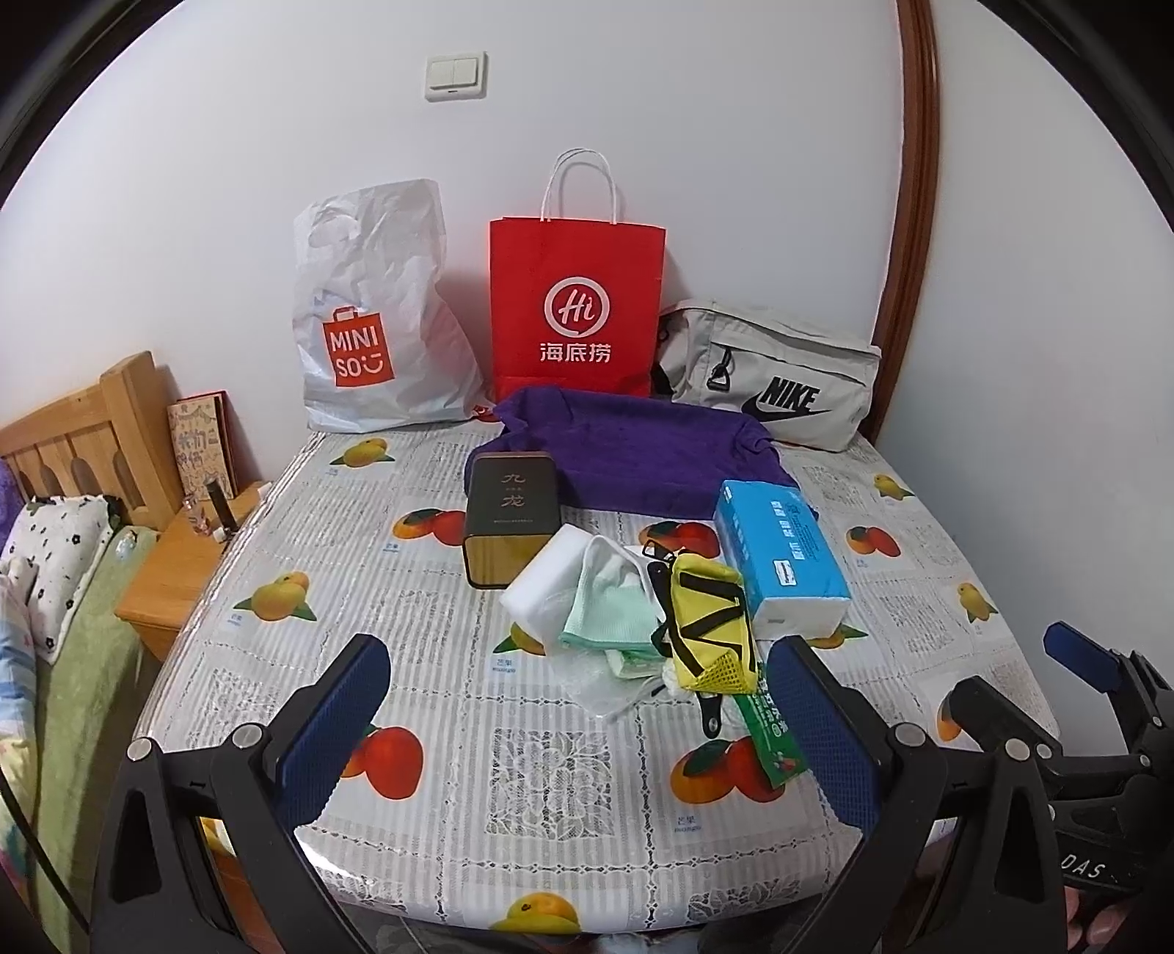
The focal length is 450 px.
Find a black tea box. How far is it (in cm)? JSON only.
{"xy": [511, 514], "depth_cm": 36.3}
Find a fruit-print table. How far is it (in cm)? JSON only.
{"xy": [566, 793], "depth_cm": 24.6}
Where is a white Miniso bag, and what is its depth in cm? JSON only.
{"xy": [367, 331], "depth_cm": 46.0}
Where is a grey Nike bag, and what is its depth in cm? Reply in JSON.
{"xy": [771, 382], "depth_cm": 58.1}
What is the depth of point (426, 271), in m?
0.449
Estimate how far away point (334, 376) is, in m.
0.503
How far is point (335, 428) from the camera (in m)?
0.566
